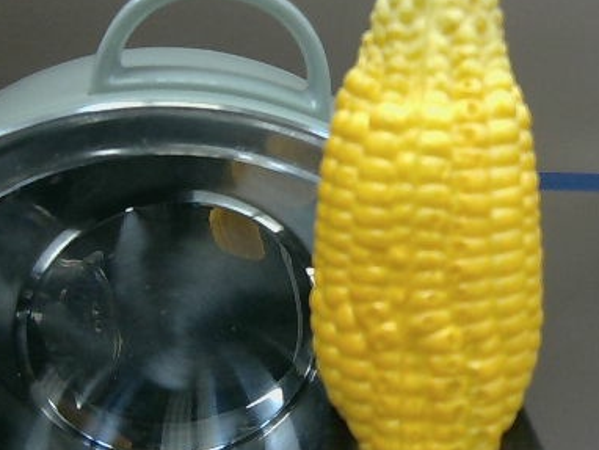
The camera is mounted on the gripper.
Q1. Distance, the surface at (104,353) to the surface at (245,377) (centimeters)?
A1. 6.7cm

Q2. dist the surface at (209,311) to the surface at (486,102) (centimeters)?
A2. 24.6cm

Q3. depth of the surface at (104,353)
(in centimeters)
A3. 35.2cm

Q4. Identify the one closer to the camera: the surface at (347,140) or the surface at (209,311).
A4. the surface at (347,140)

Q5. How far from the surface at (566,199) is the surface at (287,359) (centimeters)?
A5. 17.5cm

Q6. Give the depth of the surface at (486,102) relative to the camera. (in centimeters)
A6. 12.4cm

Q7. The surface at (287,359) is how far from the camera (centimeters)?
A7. 36.0cm

